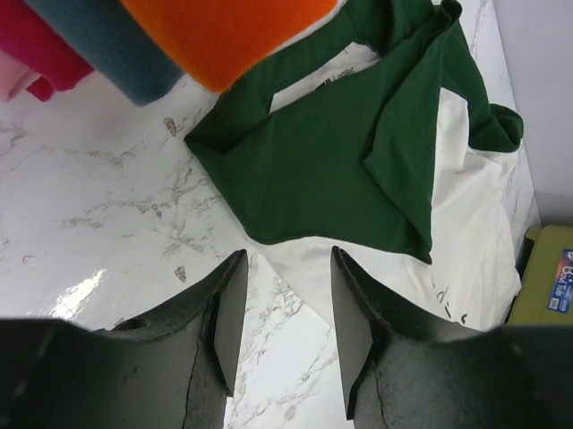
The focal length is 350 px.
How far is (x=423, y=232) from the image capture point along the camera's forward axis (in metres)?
0.343

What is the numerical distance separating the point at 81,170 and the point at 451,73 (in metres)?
0.346

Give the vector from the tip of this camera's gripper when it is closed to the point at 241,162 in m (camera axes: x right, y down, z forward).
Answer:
(-0.028, -0.050, 0.058)

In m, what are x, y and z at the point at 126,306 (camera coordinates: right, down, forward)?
(-0.089, 0.049, 0.188)

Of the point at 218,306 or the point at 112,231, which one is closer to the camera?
the point at 218,306

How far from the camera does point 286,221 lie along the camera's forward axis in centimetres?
24.5

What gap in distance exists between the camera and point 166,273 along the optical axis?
201 mm

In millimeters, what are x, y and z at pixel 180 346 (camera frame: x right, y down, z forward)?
(-19, 23, 61)

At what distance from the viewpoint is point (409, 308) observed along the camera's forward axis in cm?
8.7

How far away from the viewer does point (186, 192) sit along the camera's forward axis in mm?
203

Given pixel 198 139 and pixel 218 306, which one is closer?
pixel 218 306

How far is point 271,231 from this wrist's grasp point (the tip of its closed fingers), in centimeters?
8.5

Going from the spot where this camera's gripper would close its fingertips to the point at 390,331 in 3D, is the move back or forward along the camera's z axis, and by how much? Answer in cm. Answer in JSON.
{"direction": "back", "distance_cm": 8.1}

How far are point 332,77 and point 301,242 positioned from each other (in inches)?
4.90

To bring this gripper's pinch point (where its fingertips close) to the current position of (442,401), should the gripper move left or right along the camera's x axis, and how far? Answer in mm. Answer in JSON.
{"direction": "right", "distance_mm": 22}

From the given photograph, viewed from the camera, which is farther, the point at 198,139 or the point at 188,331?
the point at 198,139

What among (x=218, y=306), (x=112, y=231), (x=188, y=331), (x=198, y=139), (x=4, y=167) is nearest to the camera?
(x=188, y=331)

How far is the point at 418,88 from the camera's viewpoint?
1.052ft

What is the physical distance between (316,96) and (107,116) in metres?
0.138

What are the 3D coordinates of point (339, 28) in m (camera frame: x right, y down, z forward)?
(0.036, -0.141, 0.261)

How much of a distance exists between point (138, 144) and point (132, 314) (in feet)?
0.301

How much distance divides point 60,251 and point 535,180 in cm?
77.0

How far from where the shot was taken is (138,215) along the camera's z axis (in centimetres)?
18.6

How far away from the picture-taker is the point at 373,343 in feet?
0.235

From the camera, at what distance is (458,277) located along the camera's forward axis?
0.477 metres

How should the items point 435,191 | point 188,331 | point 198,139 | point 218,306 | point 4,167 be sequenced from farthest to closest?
point 435,191 → point 198,139 → point 4,167 → point 218,306 → point 188,331

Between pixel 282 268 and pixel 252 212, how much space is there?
62mm
